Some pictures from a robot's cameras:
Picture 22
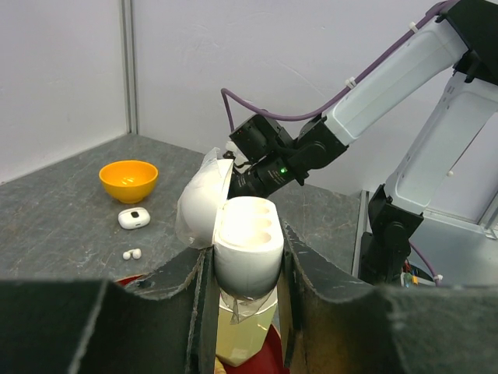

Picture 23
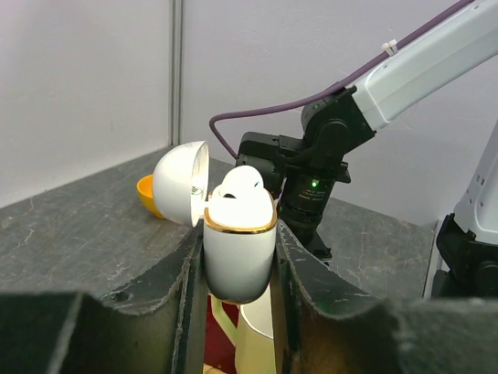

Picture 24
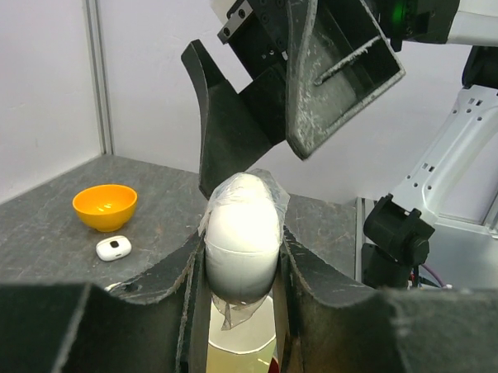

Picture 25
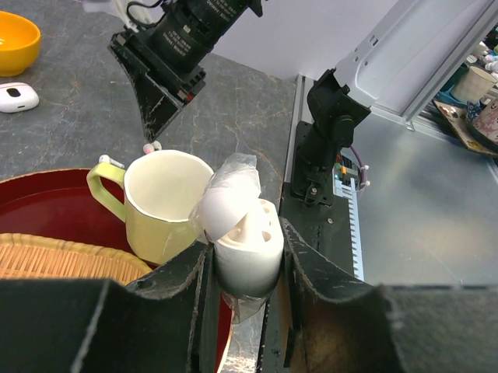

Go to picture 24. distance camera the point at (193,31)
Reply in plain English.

Somewhere near 76.3 centimetres.

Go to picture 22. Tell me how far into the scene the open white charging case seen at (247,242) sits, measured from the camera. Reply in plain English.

I'd say 10.0 centimetres.

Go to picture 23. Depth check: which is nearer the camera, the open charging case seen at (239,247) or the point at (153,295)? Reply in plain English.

That would be the point at (153,295).

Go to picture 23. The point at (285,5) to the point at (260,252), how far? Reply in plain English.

Estimated: 80.3 centimetres.

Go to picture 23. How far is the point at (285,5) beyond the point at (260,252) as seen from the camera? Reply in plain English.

67.9 centimetres behind.

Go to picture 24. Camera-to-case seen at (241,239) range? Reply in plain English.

Maybe 10.2 centimetres.

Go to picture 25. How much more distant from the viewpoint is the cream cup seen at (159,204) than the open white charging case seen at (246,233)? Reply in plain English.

By about 21.4 centimetres.

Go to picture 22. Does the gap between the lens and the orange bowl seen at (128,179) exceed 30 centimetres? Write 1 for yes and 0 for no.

1

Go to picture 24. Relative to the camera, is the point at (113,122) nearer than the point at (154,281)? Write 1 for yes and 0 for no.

0

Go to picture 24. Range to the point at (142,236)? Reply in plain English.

Somewhere near 60.3 centimetres.

